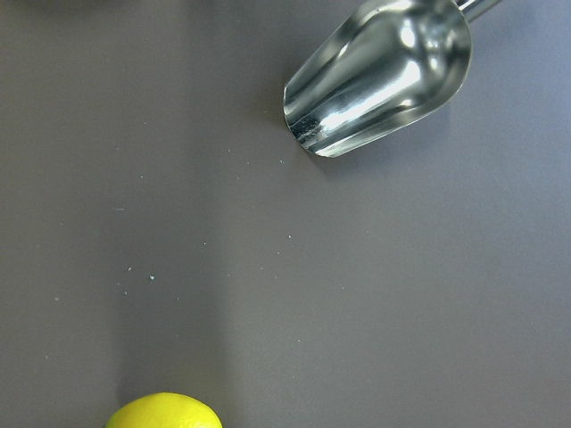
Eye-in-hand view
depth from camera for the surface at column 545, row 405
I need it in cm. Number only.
35.1
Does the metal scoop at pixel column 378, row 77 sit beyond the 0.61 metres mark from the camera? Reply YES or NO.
NO
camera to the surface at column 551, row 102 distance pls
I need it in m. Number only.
0.349
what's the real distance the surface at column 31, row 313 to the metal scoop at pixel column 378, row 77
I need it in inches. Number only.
13.3
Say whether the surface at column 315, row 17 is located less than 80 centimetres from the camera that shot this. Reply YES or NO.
YES
